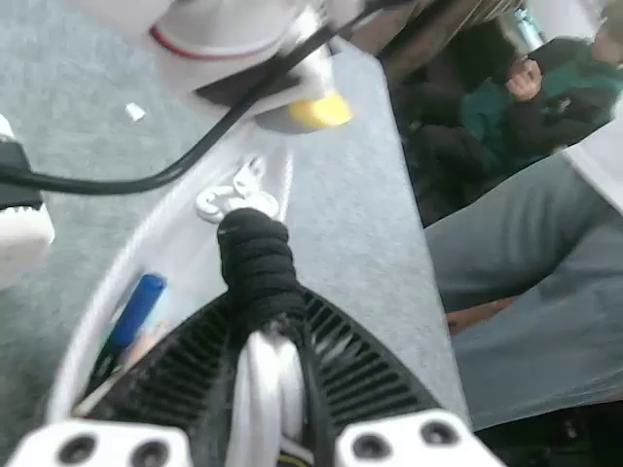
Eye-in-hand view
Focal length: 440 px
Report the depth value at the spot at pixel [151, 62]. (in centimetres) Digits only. 43.6
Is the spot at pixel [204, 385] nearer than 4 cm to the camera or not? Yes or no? no
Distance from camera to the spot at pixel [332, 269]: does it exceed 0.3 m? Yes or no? yes
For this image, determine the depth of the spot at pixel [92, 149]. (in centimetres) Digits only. 35.6
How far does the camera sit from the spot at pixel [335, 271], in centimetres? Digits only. 47.6
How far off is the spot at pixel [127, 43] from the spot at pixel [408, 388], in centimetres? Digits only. 44.1
